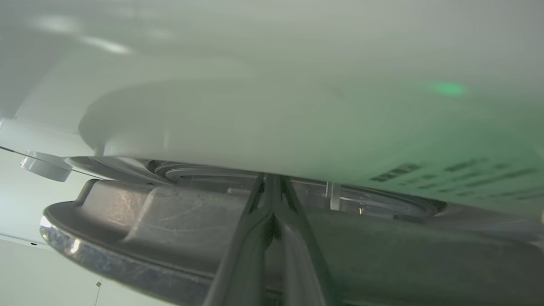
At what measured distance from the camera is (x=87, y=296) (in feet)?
2.985

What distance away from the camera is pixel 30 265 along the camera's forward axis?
2.972 feet

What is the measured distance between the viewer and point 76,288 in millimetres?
910

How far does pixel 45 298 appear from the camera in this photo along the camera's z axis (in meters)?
0.895

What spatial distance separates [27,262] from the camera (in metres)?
0.906

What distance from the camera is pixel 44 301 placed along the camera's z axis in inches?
35.16

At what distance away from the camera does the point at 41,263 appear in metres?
0.912

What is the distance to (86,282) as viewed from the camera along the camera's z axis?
91.7 cm

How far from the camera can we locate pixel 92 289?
3.003 feet
